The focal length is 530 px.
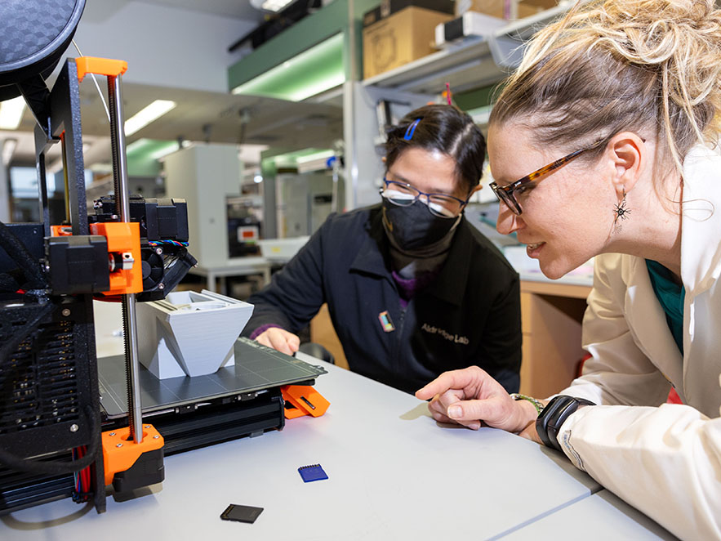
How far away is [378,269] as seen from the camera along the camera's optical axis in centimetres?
148

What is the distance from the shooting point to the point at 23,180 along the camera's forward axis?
7.18 meters

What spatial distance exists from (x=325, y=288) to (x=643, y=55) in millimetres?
1038

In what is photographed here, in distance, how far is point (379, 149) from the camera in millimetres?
3343

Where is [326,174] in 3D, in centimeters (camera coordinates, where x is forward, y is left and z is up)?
(487, 32, 88)

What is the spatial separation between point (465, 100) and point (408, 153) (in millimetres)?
2224

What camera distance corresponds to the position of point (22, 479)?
582mm

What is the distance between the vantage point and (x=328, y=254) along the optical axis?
1.57 m

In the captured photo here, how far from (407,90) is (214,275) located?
71.5 inches

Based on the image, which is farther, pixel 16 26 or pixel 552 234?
pixel 552 234

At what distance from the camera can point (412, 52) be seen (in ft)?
9.45

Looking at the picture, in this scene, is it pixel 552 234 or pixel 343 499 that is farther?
pixel 552 234

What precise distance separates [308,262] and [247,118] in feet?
14.2

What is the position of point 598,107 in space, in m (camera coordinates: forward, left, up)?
(0.79, -0.35, 0.24)

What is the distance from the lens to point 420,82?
3.18 metres

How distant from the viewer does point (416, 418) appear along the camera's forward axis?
0.87m

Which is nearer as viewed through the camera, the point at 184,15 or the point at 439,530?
the point at 439,530

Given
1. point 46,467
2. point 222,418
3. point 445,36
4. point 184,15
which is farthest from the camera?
point 184,15

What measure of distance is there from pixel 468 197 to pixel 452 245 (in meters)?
0.14

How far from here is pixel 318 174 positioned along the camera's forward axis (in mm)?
4903

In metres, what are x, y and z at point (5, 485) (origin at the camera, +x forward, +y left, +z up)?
(0.57, 0.39, -0.23)

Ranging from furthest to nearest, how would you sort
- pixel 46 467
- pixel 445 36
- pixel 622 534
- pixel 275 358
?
1. pixel 445 36
2. pixel 275 358
3. pixel 622 534
4. pixel 46 467

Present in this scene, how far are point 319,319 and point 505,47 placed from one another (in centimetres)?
179
